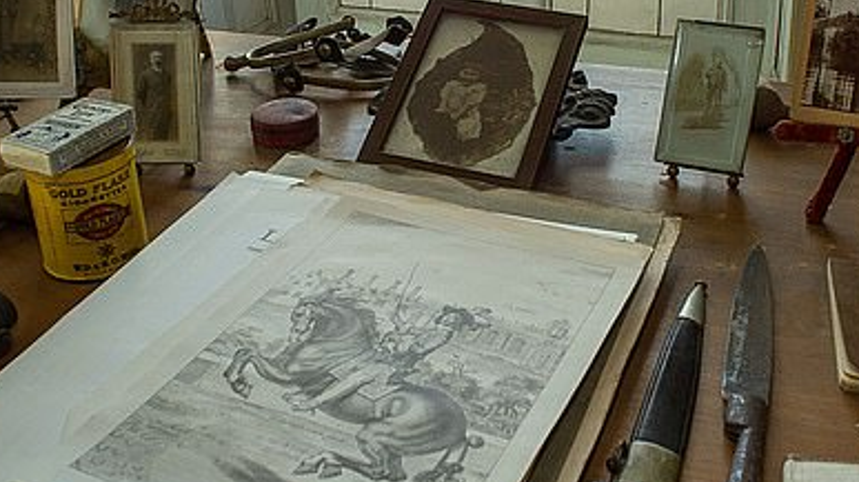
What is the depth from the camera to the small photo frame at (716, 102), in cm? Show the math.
Opposite edges: (723, 22), (697, 172)
Physical size across the line of sight: about 14.9 cm
Size in the image = sqrt((723 - 697)^2 + (172 - 22)^2) = 152 px
Focal length: about 1070 px
Depth = focal length * physical size / size in the image = 1070 * 14.9 / 152 = 104.9 cm
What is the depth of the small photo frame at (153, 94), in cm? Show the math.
Opposite edges: (156, 21), (156, 165)
Physical size across the line of sight: about 15.0 cm
Size in the image = 165 - 21 = 144 px
Depth = focal length * physical size / size in the image = 1070 * 15.0 / 144 = 111.5 cm
